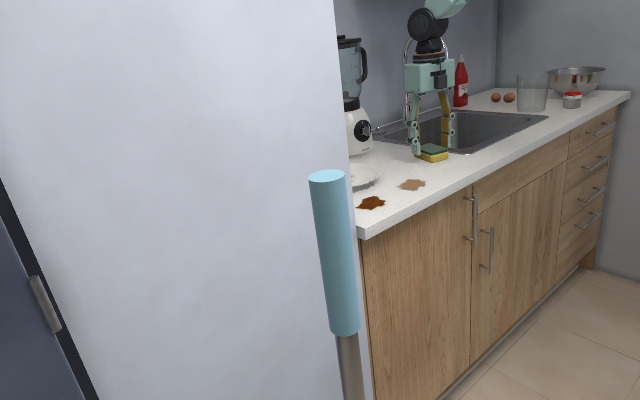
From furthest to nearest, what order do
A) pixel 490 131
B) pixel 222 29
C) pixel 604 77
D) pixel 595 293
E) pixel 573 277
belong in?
pixel 573 277
pixel 595 293
pixel 604 77
pixel 490 131
pixel 222 29

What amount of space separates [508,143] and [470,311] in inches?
22.24

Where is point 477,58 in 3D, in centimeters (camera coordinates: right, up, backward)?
(79.1, 71.1, -206.6)

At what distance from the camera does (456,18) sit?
6.209 feet

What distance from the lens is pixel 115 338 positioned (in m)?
0.62

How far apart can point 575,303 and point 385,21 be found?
60.43 inches

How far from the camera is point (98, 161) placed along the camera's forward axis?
553mm

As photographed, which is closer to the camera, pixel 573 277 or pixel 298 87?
pixel 298 87

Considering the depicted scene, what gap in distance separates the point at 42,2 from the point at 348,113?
3.102 ft

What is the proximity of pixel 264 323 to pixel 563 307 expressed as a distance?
167.1 centimetres

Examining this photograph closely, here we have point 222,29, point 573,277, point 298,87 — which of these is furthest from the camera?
point 573,277

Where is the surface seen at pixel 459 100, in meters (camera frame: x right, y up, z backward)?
(0.633, 0.451, -1.866)

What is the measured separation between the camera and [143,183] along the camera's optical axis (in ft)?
1.96

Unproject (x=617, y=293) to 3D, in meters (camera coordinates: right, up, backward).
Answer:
(1.404, -0.441, -1.941)

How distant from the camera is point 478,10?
198.2cm

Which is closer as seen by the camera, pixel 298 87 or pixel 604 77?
pixel 298 87

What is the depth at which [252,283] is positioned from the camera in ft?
2.49

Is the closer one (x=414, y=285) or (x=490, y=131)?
(x=414, y=285)

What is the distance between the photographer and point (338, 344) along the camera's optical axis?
359 mm

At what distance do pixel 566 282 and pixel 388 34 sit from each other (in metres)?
1.50

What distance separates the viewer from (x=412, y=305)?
1144 millimetres

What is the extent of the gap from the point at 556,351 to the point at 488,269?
0.68m

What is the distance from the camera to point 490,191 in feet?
4.18
